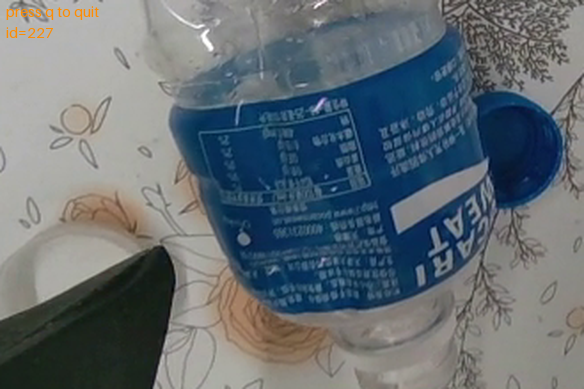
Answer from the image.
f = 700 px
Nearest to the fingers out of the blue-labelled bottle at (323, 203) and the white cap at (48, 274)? the blue-labelled bottle
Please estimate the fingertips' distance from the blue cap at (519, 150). 6.7 centimeters
